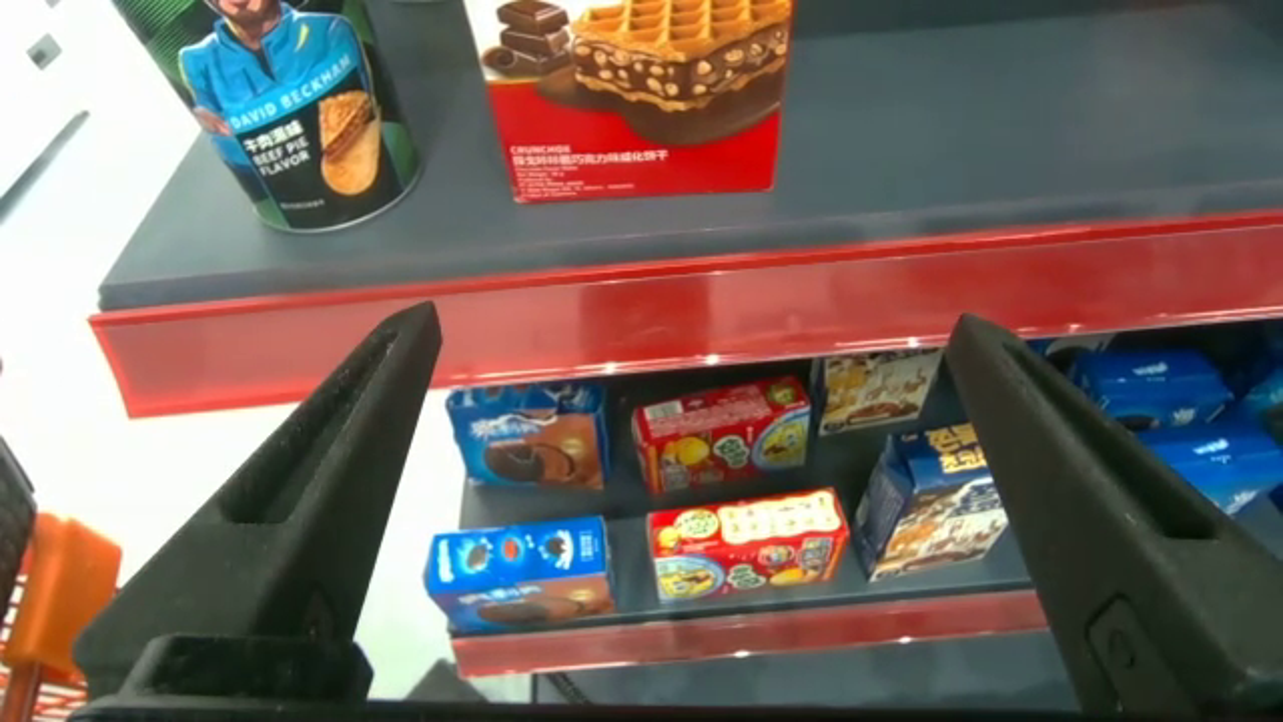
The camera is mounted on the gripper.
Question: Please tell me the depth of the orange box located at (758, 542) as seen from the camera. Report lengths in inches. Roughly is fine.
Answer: 19 in

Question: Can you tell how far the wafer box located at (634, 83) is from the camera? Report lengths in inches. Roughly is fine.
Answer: 8 in

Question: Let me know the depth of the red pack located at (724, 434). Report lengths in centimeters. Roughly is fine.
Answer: 56 cm

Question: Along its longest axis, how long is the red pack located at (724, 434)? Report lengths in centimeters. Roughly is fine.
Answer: 15 cm

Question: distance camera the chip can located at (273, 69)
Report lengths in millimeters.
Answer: 201 mm

